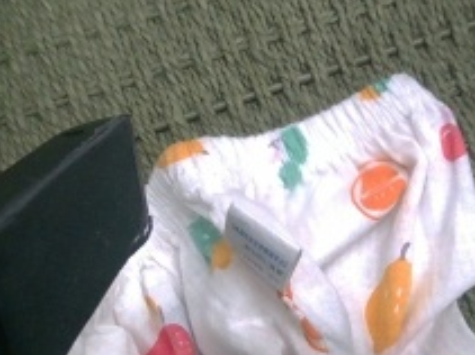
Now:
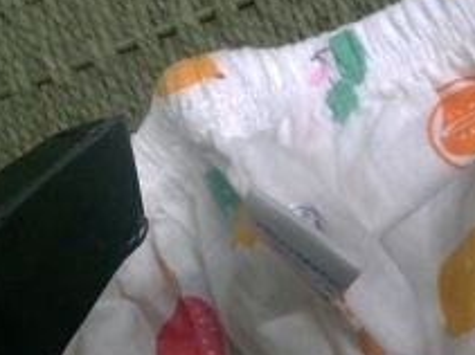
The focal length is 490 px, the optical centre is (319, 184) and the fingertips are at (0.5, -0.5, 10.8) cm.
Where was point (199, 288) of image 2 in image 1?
[178, 318]
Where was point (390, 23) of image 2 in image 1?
[323, 122]
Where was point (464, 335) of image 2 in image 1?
[387, 351]
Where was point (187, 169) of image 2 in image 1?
[174, 225]
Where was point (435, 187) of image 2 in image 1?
[358, 234]
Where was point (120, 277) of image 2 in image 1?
[115, 309]
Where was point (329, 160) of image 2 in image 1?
[282, 214]
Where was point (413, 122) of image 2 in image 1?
[340, 189]
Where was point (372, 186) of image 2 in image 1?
[312, 231]
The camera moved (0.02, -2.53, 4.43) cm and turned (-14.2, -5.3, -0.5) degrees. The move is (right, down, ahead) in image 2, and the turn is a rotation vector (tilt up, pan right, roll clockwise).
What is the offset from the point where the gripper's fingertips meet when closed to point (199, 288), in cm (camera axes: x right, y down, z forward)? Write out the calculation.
In image 1: (178, 318)
Lens distortion: small
Without the rotation = (178, 318) rotated by (14.2, 5.3, 0.5) degrees = (230, 191)
Shift in y = 191 - 288 = -97 px
Pixels from centre = 191 - 184 = 7 px
Depth = (focal length * move down - pixels from centre * move ahead) / shift = (490 * (-2.53) - 7 * 4.43) / (-97) = (-1239.7 - 31.01) / (-97) = -1270.71 / (-97) = 13.1 cm
Right of the camera = (x - centre x) * depth / focal length = (199 - 319) * 13.1 / 490 = -3.2 cm
Down from the camera = (y - centre y) * depth / focal length = (288 - 184) * 13.1 / 490 = 2.8 cm
Offset = (right, down, depth) - fingertips = (-3.2, 2.8, 13.1) - (0.5, -0.5, 10.8) = (-3.7, 3.3, 2.3) cm
Between the fingers? no
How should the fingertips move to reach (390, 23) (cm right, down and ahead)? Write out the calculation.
In image 1: (323, 122)
Lens distortion: small
Without the rotation = (323, 122) rotated by (14.2, 5.3, 0.5) degrees = (372, -9)
Shift in y = -9 - 23 = -32 px
Pixels from centre = -9 - 184 = -193 px
Depth = (focal length * move down - pixels from centre * move ahead) / shift = (490 * (-2.53) - (-193) * 4.43) / (-32) = (-1239.7 - (-854.99)) / (-32) = -384.71 / (-32) = 12.0 cm
Right of the camera = (x - centre x) * depth / focal length = (390 - 319) * 12.0 / 490 = 1.7 cm
Down from the camera = (y - centre y) * depth / focal length = (23 - 184) * 12.0 / 490 = -3.9 cm
Offset = (right, down, depth) - fingertips = (1.7, -3.9, 12.0) - (0.5, -0.5, 10.8) = (1.2, -3.4, 1.2) cm
Between the fingers? no
